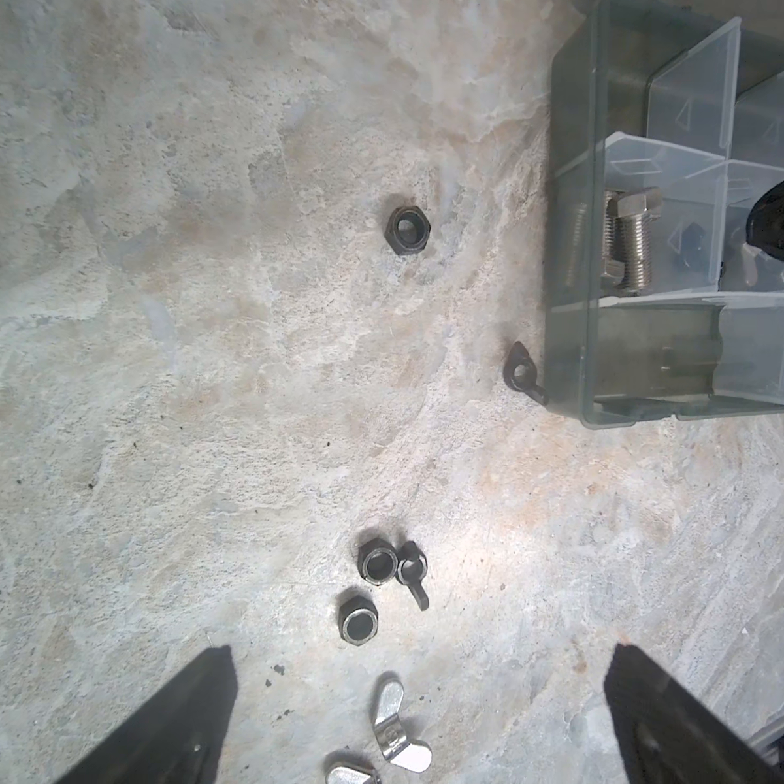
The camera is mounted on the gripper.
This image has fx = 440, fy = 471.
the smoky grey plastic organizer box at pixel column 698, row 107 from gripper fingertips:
30.4 cm.
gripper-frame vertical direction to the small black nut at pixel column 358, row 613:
Down.
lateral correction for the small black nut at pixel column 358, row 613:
3.4 cm to the left.
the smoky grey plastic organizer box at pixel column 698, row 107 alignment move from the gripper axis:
15.9 cm to the right, 12.2 cm up.
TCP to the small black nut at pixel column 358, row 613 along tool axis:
11.3 cm.
